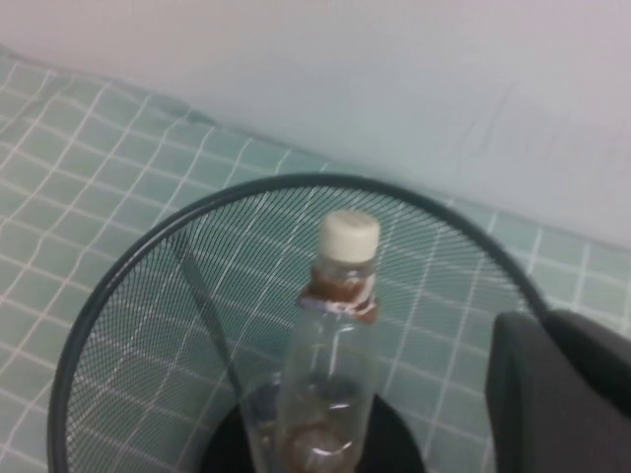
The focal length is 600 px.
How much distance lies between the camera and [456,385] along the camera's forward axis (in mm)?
571

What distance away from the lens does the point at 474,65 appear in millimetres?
532

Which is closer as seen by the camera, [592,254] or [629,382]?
[629,382]

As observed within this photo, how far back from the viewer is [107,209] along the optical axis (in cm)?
70.1

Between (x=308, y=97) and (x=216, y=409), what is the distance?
337 millimetres

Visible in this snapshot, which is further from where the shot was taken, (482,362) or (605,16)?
(482,362)

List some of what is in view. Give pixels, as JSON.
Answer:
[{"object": "wastebasket", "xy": [118, 297]}]

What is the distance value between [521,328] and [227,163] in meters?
0.643

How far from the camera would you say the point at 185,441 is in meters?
0.568

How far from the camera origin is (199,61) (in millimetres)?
672

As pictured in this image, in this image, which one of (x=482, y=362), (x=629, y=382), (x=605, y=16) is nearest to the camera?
(x=629, y=382)

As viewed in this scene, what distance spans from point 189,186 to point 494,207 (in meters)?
0.347

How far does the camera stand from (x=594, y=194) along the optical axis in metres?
0.585

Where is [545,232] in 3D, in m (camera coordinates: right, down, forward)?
(0.257, -0.019, 0.667)

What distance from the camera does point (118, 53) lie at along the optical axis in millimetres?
723

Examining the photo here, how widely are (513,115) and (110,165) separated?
466 millimetres

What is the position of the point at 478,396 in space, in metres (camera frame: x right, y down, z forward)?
(0.155, 0.139, 0.565)

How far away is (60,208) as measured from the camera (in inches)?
27.68
